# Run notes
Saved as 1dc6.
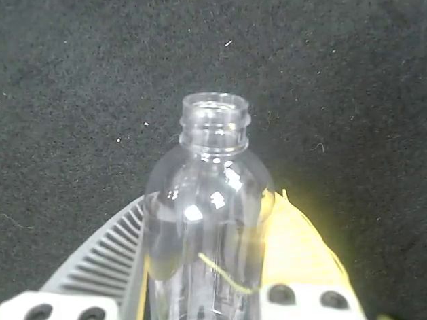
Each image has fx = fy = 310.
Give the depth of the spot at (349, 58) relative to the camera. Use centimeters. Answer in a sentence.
The spot at (349, 58) is at a depth of 13.3 cm.
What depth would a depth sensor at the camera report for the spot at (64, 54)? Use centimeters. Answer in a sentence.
From the look of it, the spot at (64, 54) is 13.3 cm from the camera.
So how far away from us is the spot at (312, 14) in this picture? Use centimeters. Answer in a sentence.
From the viewpoint of this photo, the spot at (312, 14) is 12.8 cm away.
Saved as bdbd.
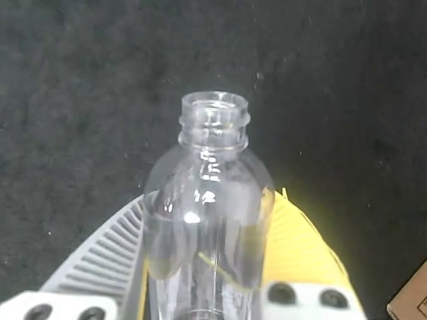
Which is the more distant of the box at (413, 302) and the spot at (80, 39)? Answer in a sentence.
When the box at (413, 302) and the spot at (80, 39) are compared by camera distance, the farther is the box at (413, 302).
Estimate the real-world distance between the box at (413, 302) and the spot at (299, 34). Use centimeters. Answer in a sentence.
The distance of the box at (413, 302) from the spot at (299, 34) is about 15.9 cm.
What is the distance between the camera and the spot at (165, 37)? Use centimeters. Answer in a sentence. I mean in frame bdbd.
The spot at (165, 37) sits 13.8 cm from the camera.
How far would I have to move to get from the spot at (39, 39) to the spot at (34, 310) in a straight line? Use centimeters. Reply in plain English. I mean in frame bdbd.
Straight-line distance, the spot at (39, 39) to the spot at (34, 310): 11.6 cm.
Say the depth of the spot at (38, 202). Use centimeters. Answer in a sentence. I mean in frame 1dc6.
The range from the camera to the spot at (38, 202) is 15.1 cm.
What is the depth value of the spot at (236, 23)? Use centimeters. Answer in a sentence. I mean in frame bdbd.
The spot at (236, 23) lies at roughly 13.7 cm from the camera.
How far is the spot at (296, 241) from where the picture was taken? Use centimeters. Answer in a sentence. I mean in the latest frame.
The distance between the lens and the spot at (296, 241) is 9.9 cm.
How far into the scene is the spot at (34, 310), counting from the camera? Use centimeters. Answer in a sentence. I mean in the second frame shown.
The scene depth at the spot at (34, 310) is 7.0 cm.
